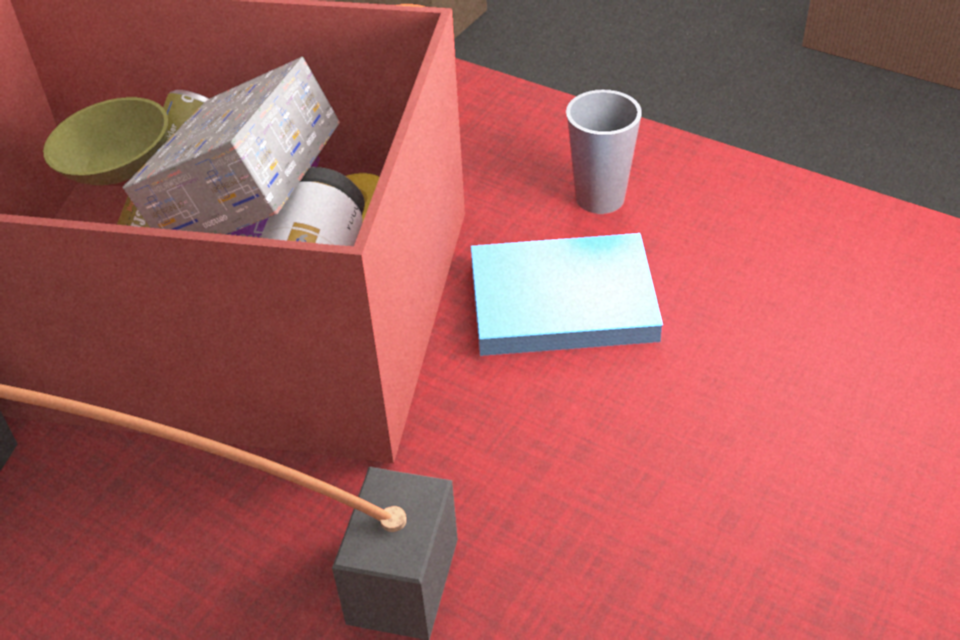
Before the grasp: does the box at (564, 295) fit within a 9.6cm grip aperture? No
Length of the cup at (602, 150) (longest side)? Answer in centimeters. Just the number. 11.4
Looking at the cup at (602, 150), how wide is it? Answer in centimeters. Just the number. 5.6
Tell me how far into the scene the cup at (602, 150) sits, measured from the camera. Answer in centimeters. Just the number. 103.4
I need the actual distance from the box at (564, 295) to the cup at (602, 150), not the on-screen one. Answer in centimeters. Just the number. 14.2
